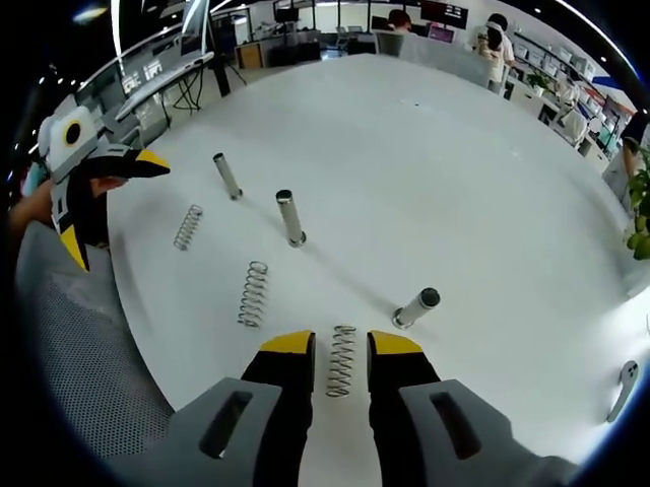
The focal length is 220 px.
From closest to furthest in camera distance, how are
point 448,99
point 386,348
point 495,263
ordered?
point 386,348, point 495,263, point 448,99

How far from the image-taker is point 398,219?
0.198 m

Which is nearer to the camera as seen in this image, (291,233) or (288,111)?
(291,233)

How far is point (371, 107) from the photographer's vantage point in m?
0.346

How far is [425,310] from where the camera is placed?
0.341ft

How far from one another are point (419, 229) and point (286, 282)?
0.421 feet

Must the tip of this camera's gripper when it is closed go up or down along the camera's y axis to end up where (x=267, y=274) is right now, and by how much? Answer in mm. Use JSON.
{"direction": "up", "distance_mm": 32}

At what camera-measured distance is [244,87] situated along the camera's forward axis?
494mm

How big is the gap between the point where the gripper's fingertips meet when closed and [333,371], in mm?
31

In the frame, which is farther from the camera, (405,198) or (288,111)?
(288,111)

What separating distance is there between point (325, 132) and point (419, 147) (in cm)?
13.8

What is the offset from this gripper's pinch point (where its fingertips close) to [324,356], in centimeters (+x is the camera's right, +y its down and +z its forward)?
(-1.0, 2.1, 1.0)

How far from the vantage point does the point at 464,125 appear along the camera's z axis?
1.062 feet

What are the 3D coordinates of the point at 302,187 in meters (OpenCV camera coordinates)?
(-0.034, -0.056, 0.227)

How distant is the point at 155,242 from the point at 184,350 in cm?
14.0

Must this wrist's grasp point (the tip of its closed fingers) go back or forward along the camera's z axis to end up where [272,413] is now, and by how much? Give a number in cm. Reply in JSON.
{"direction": "back", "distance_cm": 8.0}

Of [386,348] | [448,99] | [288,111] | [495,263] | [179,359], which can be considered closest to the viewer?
[386,348]

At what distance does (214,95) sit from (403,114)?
327.9cm

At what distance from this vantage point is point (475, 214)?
200mm

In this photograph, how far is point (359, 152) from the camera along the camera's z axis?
25.9 cm

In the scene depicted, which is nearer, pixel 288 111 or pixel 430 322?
pixel 430 322

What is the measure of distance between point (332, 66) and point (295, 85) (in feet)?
0.867

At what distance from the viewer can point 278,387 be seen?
0.189ft

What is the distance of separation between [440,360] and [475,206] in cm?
17.2

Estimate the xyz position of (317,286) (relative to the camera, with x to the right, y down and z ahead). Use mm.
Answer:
(-13, 37, 165)

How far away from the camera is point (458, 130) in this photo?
30.7cm

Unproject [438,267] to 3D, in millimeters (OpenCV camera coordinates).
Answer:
(90, 25, 169)
